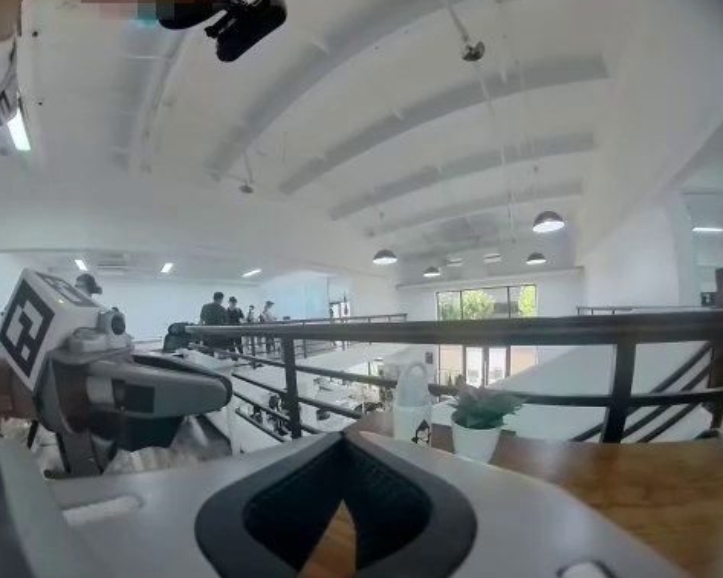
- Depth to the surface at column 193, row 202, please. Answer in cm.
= 347.5
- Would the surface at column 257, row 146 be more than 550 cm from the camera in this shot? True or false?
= False
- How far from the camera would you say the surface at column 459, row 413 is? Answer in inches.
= 16.0
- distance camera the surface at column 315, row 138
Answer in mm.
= 3175
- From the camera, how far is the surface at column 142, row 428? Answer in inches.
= 4.3
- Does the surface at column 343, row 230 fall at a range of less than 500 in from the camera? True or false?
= True
